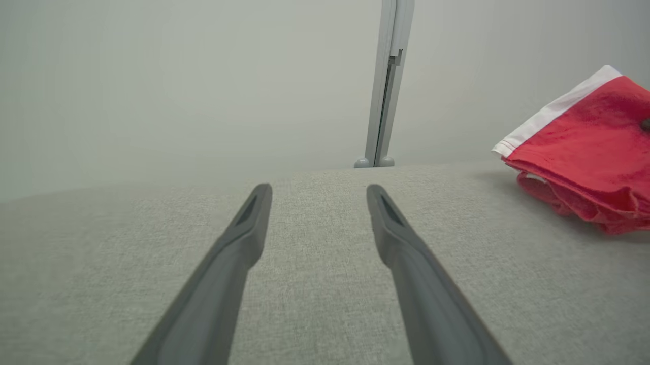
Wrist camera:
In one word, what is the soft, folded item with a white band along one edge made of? Fabric
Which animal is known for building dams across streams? The beaver is known for building dams across streams.
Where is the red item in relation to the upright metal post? The red item is to the right of the upright metal post.
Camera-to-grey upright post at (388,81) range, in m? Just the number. 0.586
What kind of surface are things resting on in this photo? They are resting on a flat, light grey surface with a fine, fabric-like texture.
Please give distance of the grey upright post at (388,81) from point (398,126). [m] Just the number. 0.118
